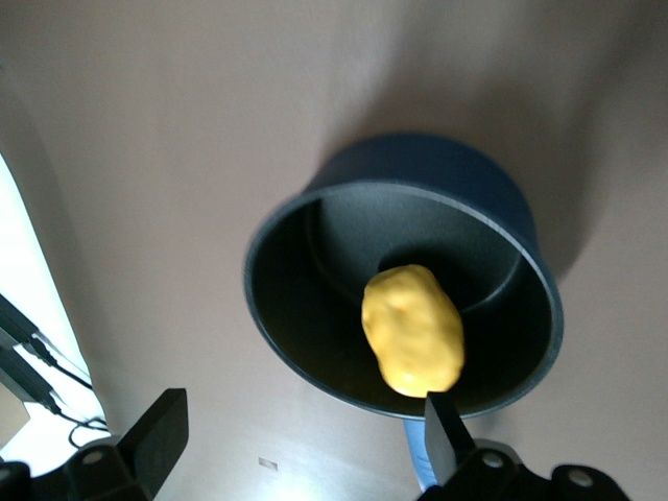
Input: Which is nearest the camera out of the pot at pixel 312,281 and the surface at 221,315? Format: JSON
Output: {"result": "pot at pixel 312,281"}
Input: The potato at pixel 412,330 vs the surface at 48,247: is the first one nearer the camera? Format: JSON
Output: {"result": true}
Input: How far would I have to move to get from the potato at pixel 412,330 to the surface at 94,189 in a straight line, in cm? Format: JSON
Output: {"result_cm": 30.2}
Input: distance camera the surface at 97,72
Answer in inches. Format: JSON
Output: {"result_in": 11.2}
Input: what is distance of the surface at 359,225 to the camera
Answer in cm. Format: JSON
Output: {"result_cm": 27.5}
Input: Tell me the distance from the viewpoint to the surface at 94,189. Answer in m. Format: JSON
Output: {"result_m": 0.355}
